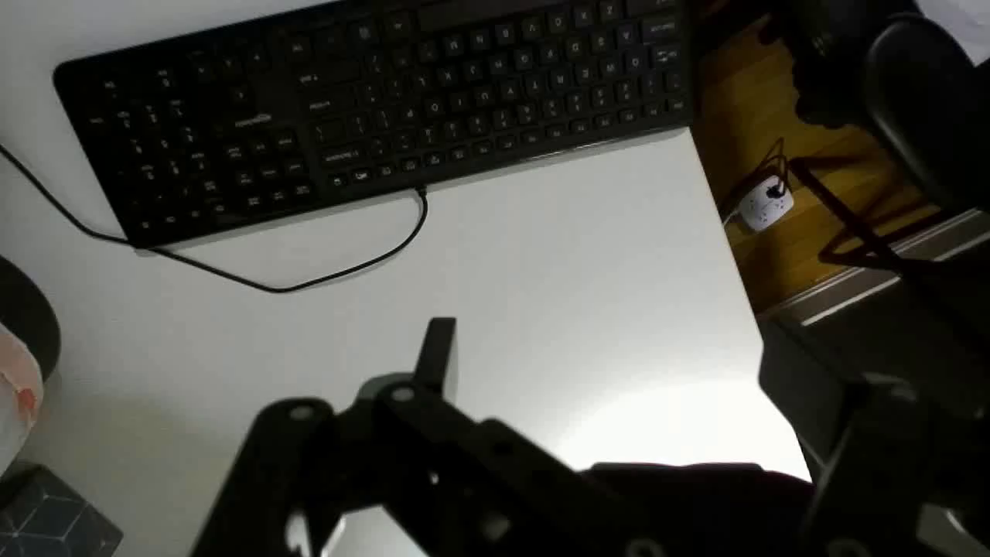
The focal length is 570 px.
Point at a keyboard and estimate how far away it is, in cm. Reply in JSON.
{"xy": [328, 105], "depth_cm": 41.2}
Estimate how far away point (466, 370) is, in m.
0.54
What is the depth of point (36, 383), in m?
0.43
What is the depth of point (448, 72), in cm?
41.1
